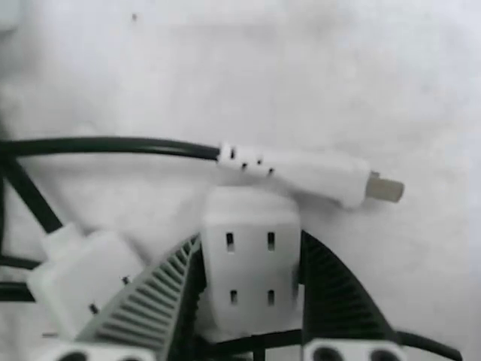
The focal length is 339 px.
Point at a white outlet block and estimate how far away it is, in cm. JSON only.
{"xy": [249, 259], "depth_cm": 9.9}
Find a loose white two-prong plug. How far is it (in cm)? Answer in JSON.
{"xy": [301, 171], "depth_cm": 9.8}
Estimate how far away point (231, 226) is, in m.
0.10
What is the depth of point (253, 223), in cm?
9.5
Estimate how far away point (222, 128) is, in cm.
11.1
